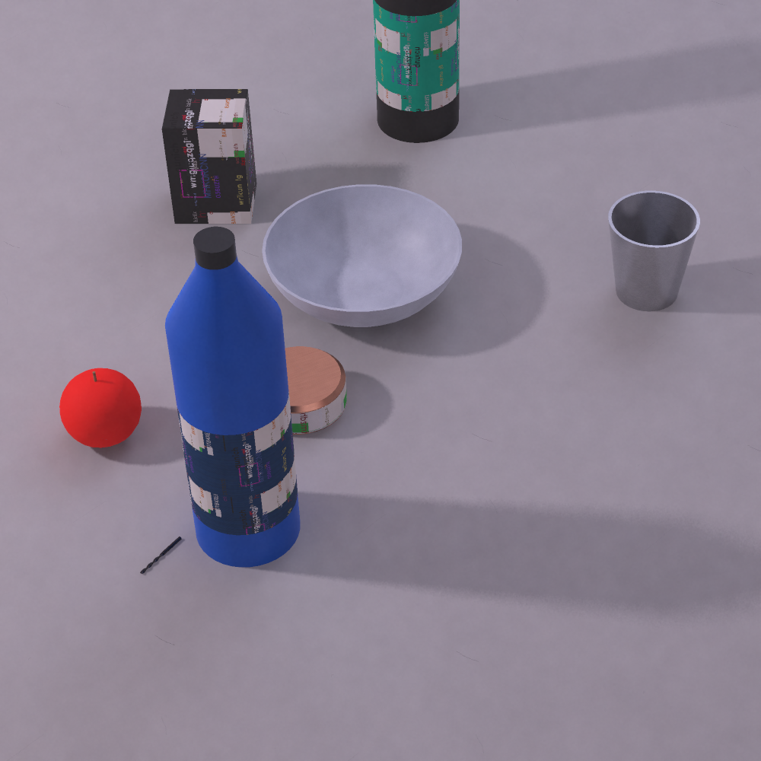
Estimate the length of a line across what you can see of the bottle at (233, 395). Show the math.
Real size ≈ 8.6 cm
Endpoints: (176, 402), (288, 390)
Apparent size = √((288 - 176)² + (402 - 390)²) = 113 px
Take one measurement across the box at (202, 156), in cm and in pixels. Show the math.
Real size ≈ 9.0 cm
Endpoints: (166, 156), (253, 156)
Apparent size = 253 - 166 = 87 px
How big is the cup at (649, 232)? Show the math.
Real size ≈ 11.2 cm
Endpoints: (627, 305), (662, 191)
Apparent size = √((662 - 627)² + (305 - 191)²) = 119 px
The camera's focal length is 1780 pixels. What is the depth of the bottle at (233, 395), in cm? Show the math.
Distance = focal length · real size / apparent size = 1780 · 8.6 / 113 = 135.5 cm
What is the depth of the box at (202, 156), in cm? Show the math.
Distance = focal length · real size / apparent size = 1780 · 9.0 / 87 = 184.1 cm
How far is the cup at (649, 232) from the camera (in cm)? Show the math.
Distance = focal length · real size / apparent size = 1780 · 11.2 / 119 = 167.5 cm
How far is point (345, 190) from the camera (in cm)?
173.9
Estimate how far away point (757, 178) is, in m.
1.824
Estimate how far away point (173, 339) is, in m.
1.320
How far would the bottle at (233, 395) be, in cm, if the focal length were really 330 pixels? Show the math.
Distance = focal length · real size / apparent size = 330 · 8.6 / 113 = 25.1 cm
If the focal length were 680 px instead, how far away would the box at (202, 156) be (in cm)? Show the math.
Distance = focal length · real size / apparent size = 680 · 9.0 / 87 = 70.3 cm
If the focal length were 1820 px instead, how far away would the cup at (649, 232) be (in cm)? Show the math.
Distance = focal length · real size / apparent size = 1820 · 11.2 / 119 = 171.3 cm
